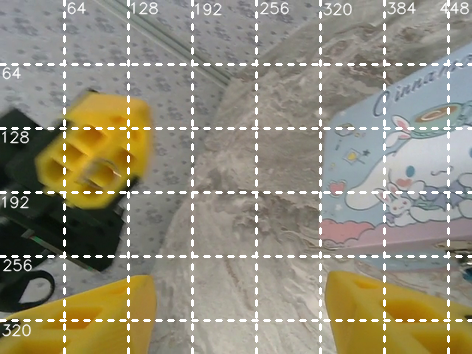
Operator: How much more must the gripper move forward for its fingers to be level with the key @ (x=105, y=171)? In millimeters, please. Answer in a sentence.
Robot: Depth-wise, along the approach, the key @ (x=105, y=171) lies in front of the fingers by 39 millimeters.
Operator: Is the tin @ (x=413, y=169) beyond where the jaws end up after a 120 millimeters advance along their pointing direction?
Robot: no
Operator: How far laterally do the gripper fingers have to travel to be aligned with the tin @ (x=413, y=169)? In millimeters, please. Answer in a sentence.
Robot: The horizontal offset in the image from the tool tip to the tin @ (x=413, y=169) is 109 millimeters to the right.
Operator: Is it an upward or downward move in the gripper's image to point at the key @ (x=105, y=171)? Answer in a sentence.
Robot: Going by the hand-eye camera, the hand must shift toward the key @ (x=105, y=171) up.
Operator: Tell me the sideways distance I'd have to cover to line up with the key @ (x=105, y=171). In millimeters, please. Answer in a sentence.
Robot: The lateral shift required before the jaws line up with the key @ (x=105, y=171) is 56 millimeters to the left.
